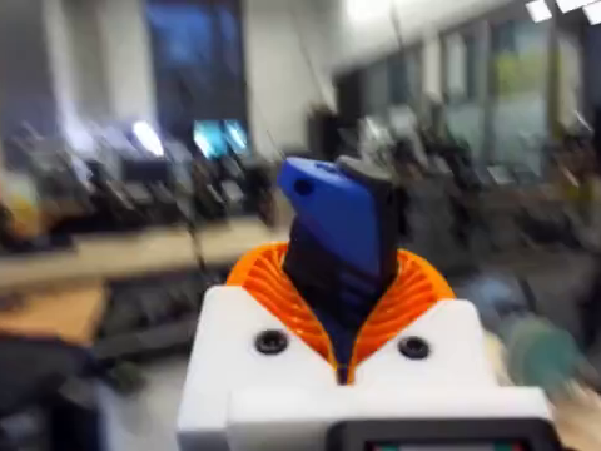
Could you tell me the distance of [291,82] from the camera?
6526 mm

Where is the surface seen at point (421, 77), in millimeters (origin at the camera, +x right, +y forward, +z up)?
(1547, 5746, 1903)

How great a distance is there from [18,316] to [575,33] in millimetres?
5380

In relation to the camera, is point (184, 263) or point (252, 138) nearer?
point (184, 263)

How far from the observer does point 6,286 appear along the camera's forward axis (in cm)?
205.8

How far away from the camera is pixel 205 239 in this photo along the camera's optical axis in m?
2.78

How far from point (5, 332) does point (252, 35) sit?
5.81 m

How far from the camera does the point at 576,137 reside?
188.18 inches

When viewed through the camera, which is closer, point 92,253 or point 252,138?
point 92,253

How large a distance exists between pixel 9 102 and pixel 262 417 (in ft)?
17.89

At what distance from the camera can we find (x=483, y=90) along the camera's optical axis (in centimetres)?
527.5

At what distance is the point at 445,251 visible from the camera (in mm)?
4448

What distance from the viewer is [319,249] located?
0.17 metres

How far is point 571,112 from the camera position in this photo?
475.4 cm

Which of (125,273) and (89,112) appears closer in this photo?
(125,273)

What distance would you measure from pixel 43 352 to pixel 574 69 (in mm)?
5382

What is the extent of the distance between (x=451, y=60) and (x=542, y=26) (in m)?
1.06

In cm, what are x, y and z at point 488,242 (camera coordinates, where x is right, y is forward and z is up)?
(200.4, 474.8, -18.0)

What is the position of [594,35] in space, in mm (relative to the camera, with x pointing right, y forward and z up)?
(3087, 4583, 2001)

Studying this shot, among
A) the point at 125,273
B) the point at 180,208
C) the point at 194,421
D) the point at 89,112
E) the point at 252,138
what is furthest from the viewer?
the point at 252,138

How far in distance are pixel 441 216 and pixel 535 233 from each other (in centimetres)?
126.0

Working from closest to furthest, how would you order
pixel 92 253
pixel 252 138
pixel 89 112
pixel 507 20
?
pixel 92 253 < pixel 507 20 < pixel 89 112 < pixel 252 138

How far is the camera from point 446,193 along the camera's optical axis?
427.2cm
